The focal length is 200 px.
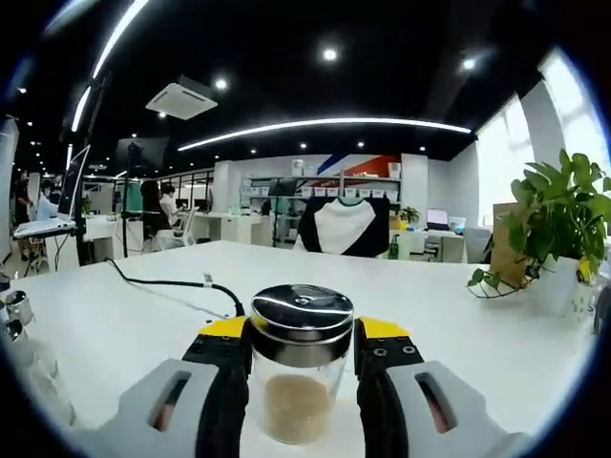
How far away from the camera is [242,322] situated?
0.10 meters

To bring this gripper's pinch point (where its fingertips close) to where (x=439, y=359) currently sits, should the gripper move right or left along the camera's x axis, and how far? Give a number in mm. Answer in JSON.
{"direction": "right", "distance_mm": 157}

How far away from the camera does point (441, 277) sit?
1.612ft

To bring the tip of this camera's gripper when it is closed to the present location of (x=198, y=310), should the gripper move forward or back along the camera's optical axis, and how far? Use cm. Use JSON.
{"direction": "forward", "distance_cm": 15.2}

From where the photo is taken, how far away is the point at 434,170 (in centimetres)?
408.2

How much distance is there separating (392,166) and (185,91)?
4.42 m

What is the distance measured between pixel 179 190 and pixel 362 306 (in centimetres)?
618.9

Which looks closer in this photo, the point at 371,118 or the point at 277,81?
the point at 277,81

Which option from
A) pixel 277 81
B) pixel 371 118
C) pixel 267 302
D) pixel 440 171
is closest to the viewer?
pixel 267 302

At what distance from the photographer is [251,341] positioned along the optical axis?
0.301ft

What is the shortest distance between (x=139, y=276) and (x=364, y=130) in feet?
15.59

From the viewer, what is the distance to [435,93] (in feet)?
7.01

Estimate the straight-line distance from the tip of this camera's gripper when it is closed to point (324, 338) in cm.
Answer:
4.9

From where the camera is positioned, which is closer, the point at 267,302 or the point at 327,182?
the point at 267,302

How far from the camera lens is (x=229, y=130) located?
4085mm

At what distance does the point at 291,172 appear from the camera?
5348 mm

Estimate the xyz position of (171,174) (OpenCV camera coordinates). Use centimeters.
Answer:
(-406.9, -169.2, 504.9)

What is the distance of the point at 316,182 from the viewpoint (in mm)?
5095

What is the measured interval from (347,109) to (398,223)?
2354mm

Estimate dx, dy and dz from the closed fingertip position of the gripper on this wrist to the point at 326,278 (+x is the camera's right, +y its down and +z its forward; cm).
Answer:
(4.8, 7.0, 37.7)

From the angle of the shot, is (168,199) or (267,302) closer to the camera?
(267,302)

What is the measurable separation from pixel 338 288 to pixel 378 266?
259 mm

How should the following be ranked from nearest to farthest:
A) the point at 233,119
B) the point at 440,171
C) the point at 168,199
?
the point at 168,199
the point at 233,119
the point at 440,171

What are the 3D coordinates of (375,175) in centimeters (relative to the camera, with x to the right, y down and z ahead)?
(177.3, -134.1, 464.7)

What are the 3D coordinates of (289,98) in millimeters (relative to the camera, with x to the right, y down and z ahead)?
(-247, -2261, 2959)

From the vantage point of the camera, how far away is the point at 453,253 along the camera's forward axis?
224.9cm

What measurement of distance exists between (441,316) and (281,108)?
3.94 m
